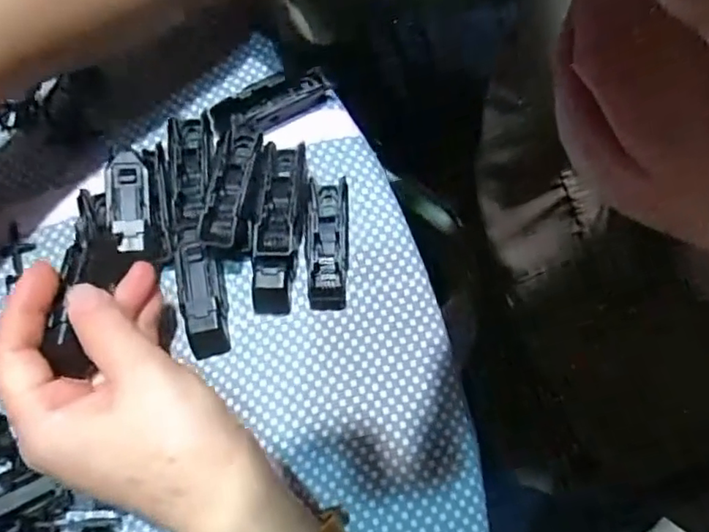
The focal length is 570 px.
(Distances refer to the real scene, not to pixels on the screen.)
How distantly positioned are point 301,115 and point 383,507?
8.23 inches

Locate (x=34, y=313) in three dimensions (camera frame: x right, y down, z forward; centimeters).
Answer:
(-12.5, 1.9, 22.5)

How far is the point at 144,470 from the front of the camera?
19.4 centimetres

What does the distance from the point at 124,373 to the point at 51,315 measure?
0.160 feet

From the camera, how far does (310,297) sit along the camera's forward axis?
29.0 centimetres

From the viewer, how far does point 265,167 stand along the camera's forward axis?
0.294m

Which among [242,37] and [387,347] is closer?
[387,347]

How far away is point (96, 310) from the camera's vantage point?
0.720 feet

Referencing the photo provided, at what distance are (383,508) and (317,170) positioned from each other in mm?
174

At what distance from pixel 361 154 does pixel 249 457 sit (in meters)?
0.177

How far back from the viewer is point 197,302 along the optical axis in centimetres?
28.0

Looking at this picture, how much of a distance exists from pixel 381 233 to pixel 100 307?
0.142 metres

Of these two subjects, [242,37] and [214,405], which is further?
[242,37]

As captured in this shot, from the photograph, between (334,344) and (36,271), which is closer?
(36,271)

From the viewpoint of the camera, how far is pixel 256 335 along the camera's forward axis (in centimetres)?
28.9

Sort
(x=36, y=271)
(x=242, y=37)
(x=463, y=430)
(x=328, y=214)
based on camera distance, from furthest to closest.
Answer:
(x=242, y=37)
(x=328, y=214)
(x=463, y=430)
(x=36, y=271)

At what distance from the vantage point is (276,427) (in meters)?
0.276

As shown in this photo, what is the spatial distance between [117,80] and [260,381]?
18.6cm

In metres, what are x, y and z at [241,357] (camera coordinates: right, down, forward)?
(-0.056, 0.045, 0.285)

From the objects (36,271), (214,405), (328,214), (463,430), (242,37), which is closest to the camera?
(214,405)

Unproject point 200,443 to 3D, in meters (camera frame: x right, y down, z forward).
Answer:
(-0.053, 0.061, 0.198)

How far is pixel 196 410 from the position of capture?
20.3 centimetres

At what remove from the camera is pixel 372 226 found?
0.303 m
